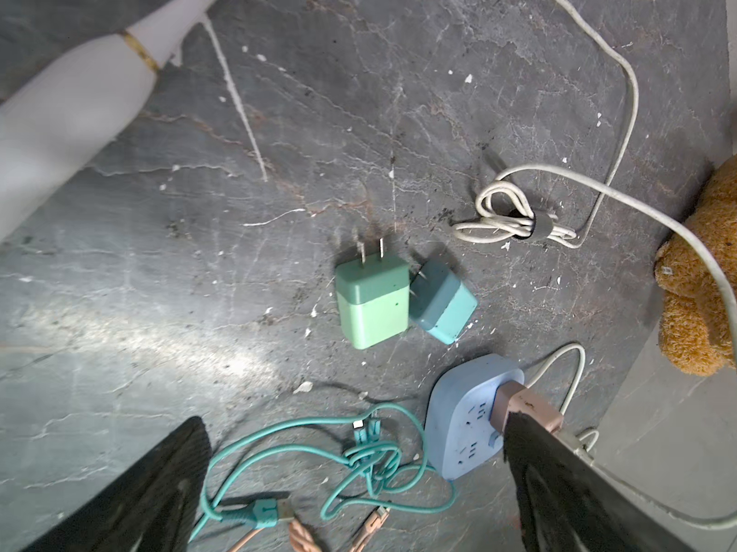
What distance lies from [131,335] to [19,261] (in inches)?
1.91

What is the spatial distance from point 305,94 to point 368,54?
0.135ft

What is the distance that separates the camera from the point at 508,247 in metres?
0.275

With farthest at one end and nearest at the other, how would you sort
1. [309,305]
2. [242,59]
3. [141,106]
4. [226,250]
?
[309,305] → [226,250] → [242,59] → [141,106]

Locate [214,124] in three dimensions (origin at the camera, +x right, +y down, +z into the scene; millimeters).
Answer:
(-69, -64, 134)

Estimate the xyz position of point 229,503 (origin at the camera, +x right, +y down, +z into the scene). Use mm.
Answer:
(-92, 140, 206)

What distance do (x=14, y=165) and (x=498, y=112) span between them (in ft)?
0.826

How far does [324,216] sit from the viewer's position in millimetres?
176

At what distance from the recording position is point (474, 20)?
0.185m

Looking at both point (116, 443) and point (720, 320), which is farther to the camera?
point (720, 320)

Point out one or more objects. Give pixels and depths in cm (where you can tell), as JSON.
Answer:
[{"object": "teal cable", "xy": [366, 458]}, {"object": "pink adapter", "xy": [522, 407]}, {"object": "blue power strip", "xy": [459, 429], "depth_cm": 26.7}, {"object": "green adapter", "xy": [371, 301], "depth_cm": 17.8}, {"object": "teal adapter", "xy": [444, 306], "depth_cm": 21.2}]

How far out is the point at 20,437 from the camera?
5.31 inches

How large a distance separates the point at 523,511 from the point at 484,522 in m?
0.450

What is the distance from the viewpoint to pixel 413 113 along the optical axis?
0.604 ft

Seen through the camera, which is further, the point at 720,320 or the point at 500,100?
the point at 720,320

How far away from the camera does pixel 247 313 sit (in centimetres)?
17.1

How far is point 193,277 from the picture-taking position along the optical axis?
150 mm

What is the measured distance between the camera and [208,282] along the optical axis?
0.154 metres
